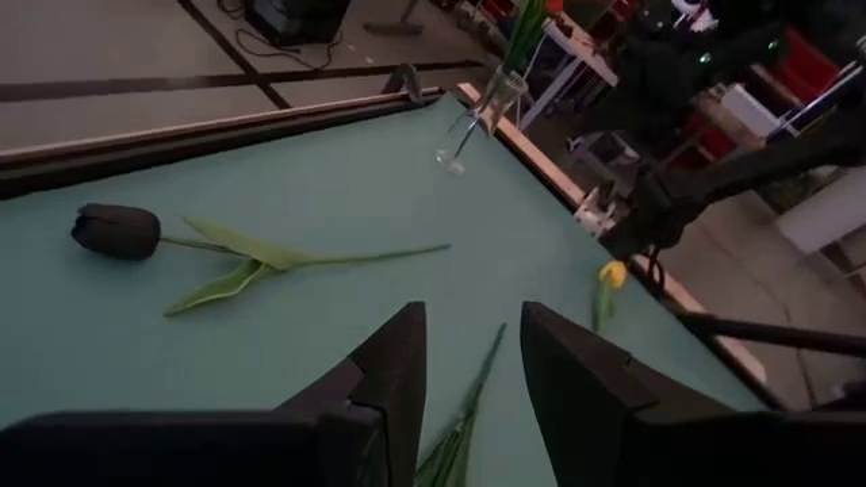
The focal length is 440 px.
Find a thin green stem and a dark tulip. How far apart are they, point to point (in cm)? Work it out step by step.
Thin green stem: pixel (371, 257), depth ≈ 41.7 cm
Dark tulip: pixel (115, 230), depth ≈ 27.3 cm
Offset across the image ≈ 14.2 cm
Depth offset = 41.7 − 27.3 = 14.4 cm
Distance = √(offset across the image² + depth offset²) = √(14.2² + 14.4²) = 20.2 cm
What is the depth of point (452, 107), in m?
0.70
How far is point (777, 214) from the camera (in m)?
5.08
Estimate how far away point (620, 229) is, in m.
0.66
